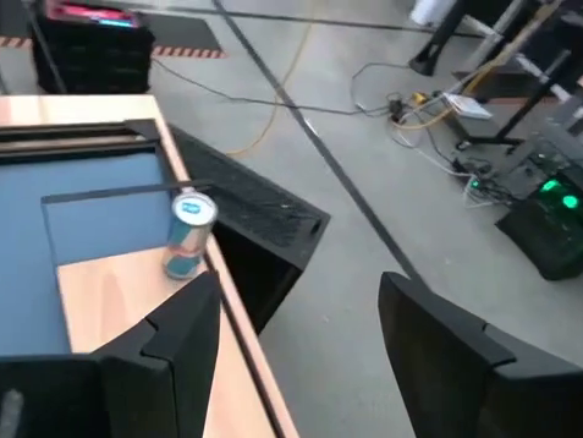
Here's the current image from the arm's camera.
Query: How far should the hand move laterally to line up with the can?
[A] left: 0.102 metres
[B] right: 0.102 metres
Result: [A]
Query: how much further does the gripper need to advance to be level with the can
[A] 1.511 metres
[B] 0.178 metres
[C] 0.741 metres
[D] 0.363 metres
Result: [D]
